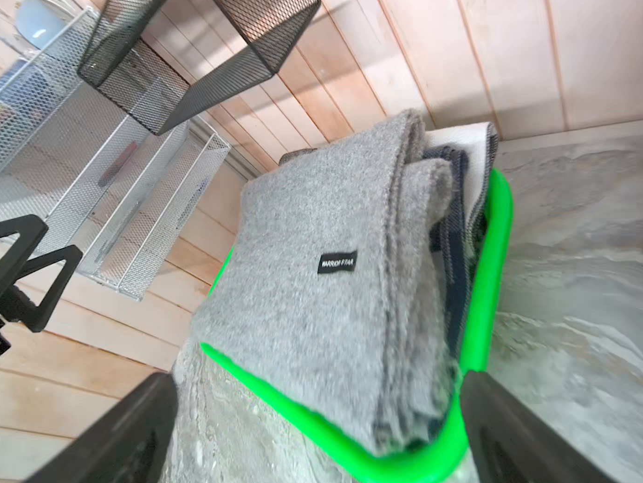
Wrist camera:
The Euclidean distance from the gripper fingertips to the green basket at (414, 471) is 164 millimeters.
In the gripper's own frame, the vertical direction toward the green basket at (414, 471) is down.
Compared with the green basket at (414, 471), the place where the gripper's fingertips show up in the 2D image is higher.
